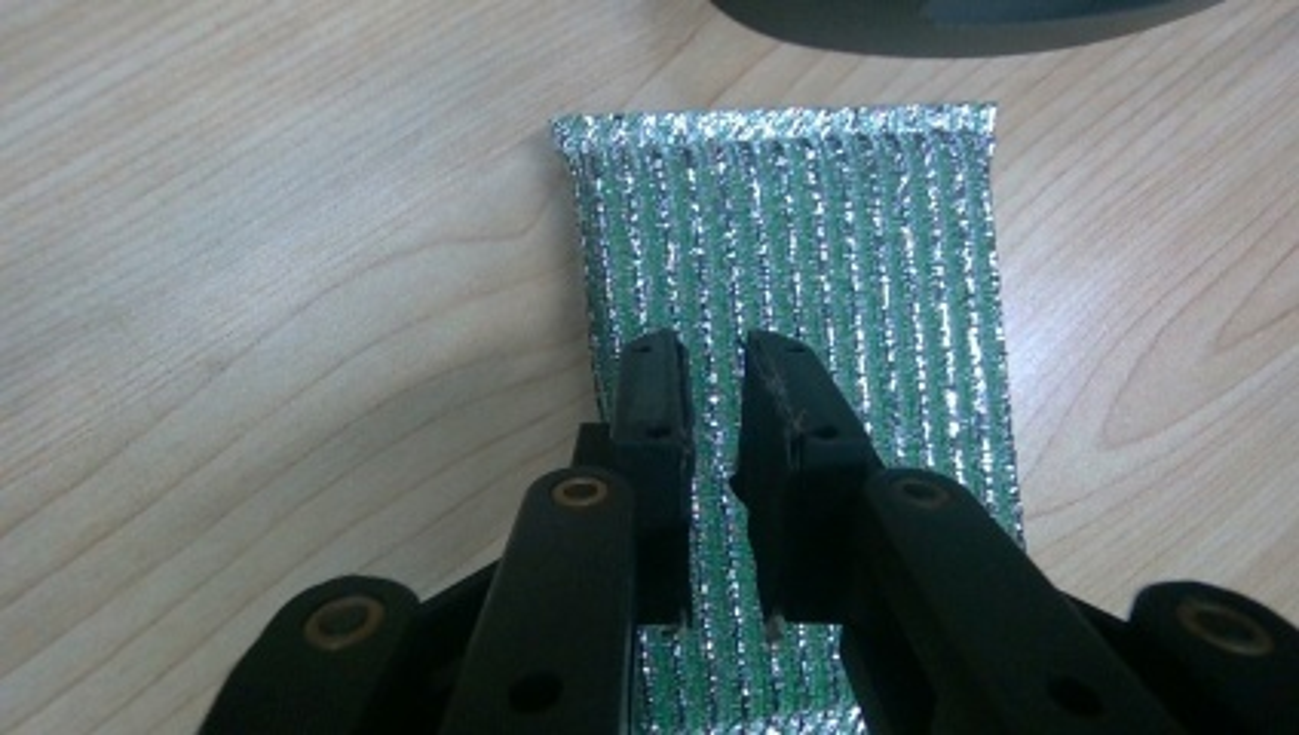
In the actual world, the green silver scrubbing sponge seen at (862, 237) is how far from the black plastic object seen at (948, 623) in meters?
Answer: approx 0.091m
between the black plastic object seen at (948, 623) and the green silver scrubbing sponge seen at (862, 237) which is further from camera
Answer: It's the green silver scrubbing sponge.
